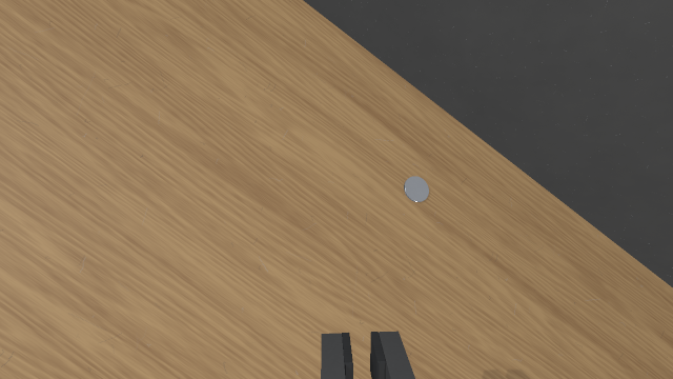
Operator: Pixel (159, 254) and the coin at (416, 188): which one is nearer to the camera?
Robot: Pixel (159, 254)
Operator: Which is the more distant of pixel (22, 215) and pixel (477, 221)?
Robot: Pixel (477, 221)
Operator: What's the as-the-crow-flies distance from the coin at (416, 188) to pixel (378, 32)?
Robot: Approximately 9.7 inches
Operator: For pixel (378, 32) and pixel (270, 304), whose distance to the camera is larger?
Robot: Pixel (378, 32)
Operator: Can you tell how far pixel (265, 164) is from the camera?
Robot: Approximately 10.4 inches
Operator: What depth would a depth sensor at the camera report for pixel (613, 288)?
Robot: Approximately 12.7 inches
